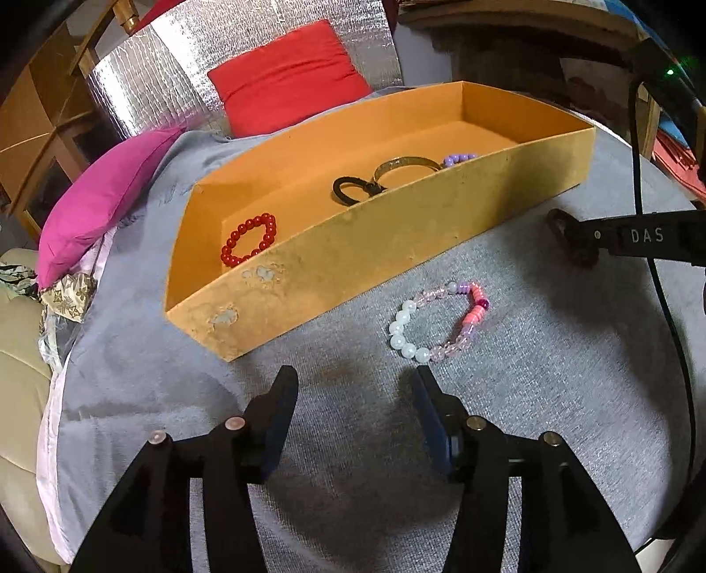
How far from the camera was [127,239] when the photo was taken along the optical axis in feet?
1.234

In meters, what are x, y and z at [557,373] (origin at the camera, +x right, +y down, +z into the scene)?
(0.105, 0.036, 0.107)

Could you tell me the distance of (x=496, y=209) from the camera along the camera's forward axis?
0.158 metres

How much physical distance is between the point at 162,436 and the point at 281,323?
0.338 ft

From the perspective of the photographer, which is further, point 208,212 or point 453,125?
point 453,125

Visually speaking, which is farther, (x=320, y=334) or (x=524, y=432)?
(x=320, y=334)

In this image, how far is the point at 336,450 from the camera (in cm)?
12.1

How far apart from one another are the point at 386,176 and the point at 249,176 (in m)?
0.152

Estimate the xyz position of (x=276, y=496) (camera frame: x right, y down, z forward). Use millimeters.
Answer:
(-40, 103, 112)

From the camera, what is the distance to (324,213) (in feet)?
0.735

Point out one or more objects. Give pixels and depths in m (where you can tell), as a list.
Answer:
- dark brown hair tie [568, 239]
- orange tray [396, 247]: 0.150 m
- beige sofa [17, 352]
- red cushion [286, 75]: 0.543 m
- magenta cushion [101, 198]
- red bead bracelet [249, 237]

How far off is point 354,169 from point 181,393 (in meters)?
0.268

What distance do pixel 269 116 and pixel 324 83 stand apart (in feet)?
0.582

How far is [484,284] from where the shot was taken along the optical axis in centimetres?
14.9

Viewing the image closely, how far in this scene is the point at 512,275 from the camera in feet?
0.476

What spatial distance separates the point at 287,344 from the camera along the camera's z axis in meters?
0.166

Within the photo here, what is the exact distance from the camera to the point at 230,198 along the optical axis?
0.273 metres

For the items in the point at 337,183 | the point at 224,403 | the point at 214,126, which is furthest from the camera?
the point at 214,126
